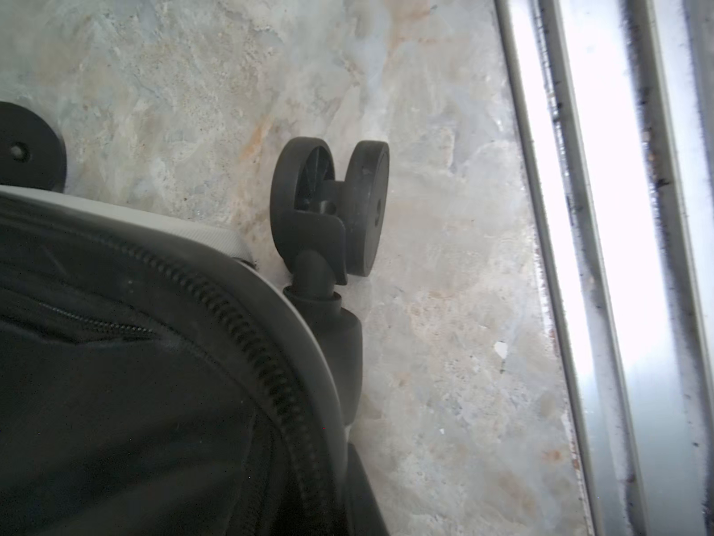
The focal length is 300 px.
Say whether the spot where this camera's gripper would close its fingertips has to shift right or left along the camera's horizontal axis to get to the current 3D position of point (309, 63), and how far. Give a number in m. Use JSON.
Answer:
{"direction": "left", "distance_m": 0.020}

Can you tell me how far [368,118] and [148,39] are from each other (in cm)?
15.9

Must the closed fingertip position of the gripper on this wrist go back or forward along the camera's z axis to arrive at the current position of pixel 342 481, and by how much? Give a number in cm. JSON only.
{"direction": "back", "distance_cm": 2.6}

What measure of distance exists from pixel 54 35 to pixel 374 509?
1.118 feet

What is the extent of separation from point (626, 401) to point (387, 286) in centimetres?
12.4

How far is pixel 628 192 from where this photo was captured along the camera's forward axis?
0.146 meters

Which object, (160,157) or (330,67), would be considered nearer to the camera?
(330,67)

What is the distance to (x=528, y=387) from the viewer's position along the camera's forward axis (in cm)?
16.2

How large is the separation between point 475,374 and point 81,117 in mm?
314

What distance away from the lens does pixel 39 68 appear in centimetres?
21.2

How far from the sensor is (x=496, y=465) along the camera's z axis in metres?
0.169

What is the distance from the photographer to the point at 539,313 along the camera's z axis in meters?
0.158

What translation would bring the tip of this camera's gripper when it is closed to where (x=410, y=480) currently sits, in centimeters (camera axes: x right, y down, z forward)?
(3.9, 6.6, 8.6)

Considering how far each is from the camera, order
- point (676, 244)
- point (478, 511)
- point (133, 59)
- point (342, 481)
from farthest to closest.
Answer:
point (133, 59), point (478, 511), point (676, 244), point (342, 481)

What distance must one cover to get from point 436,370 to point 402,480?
0.069 metres

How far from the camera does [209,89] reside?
0.603ft

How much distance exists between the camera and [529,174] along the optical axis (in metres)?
0.153

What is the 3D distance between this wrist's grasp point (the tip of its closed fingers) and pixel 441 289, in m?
0.099

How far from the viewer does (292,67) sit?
17.2 cm

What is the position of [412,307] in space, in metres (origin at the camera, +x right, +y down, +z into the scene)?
(0.030, 0.021, 0.170)

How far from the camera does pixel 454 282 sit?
0.164 metres

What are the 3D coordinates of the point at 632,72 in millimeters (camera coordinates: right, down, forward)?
(117, -78, 142)

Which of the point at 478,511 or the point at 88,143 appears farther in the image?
the point at 88,143

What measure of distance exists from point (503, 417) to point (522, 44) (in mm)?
173

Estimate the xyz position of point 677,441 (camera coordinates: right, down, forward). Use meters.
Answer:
(0.147, 0.075, 0.150)

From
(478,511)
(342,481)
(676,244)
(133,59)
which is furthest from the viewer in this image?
(133,59)

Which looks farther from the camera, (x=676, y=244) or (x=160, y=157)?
(x=160, y=157)
